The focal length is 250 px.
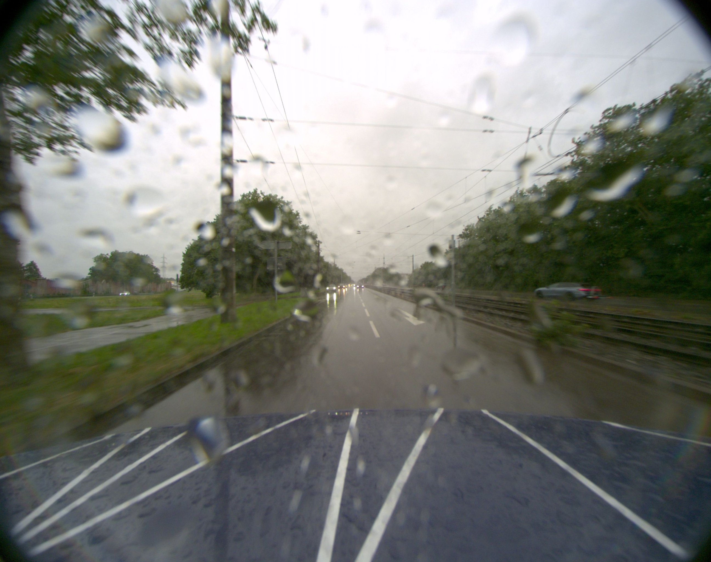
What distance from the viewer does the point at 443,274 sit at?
66822 millimetres

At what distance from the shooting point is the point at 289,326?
389 inches

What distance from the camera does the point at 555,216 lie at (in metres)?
30.8

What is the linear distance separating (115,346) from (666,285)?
115 feet

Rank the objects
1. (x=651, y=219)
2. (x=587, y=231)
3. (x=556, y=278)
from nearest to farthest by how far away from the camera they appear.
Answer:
(x=651, y=219)
(x=587, y=231)
(x=556, y=278)

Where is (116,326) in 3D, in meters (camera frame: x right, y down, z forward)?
(-10.60, 1.90, 11.00)

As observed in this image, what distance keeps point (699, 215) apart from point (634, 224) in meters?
4.67

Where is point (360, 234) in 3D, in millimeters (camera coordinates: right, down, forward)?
(482, -7194, 36751)

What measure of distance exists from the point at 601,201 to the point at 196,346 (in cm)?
3909

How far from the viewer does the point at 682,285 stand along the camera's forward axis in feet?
65.0

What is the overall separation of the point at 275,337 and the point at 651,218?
99.2 feet

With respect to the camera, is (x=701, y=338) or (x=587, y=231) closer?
(x=701, y=338)

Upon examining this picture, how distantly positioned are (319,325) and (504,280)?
4131 centimetres

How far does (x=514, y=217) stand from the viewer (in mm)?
35381

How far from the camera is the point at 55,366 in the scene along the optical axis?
5.19 m

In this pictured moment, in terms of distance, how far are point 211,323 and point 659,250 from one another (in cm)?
3467

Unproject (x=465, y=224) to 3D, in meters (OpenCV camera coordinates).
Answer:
(21.06, -11.49, 48.56)

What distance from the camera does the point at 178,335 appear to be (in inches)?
319

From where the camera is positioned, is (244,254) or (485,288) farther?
(485,288)

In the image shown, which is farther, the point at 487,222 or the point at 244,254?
the point at 487,222

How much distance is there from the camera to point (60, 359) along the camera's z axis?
6154 mm

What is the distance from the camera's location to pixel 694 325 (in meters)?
8.44

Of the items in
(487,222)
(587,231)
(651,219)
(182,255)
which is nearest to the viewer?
(651,219)
